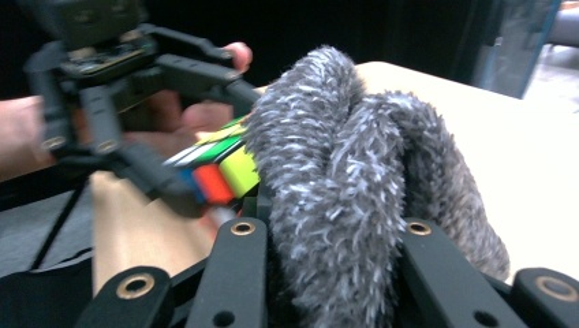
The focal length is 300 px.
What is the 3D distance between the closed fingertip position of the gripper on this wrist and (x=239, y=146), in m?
0.04

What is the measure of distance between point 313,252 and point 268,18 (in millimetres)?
1201

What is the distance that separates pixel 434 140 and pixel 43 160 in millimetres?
307

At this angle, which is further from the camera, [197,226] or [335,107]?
[197,226]

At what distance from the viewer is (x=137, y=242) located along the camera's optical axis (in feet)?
0.84

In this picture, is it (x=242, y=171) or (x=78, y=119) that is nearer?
(x=242, y=171)

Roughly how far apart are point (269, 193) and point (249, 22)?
44.64 inches

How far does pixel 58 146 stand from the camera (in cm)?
12.4

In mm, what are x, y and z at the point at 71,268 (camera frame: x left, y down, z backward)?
(231, 112, -314)

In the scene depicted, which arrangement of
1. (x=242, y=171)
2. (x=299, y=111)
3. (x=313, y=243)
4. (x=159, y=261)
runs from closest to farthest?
(x=313, y=243) < (x=299, y=111) < (x=242, y=171) < (x=159, y=261)

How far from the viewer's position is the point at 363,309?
0.199 feet

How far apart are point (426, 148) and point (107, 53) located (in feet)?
0.56

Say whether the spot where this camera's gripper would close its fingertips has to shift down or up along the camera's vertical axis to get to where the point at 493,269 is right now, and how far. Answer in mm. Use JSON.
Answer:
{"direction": "down", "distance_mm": 29}

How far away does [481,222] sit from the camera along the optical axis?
3.67 inches

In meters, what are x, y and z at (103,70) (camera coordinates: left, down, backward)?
(0.098, -0.049, -0.156)

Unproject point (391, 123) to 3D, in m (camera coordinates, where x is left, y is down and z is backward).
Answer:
(-0.027, -0.010, -0.078)

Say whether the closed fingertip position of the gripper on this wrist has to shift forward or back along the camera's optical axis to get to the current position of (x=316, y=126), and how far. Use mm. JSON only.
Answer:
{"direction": "back", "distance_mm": 27}

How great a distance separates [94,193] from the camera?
1.064ft

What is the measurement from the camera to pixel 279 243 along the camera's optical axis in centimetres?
7.1

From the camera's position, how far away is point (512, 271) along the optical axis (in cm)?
21.2

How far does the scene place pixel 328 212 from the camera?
0.07 m

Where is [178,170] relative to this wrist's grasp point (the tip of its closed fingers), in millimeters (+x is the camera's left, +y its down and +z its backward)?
(55, -4, -13)

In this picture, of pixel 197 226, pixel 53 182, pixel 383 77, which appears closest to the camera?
pixel 197 226

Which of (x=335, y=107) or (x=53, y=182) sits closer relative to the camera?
(x=335, y=107)

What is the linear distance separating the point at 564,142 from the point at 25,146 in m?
0.56

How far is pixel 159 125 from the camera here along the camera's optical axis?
209 mm

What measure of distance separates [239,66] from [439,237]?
15.7cm
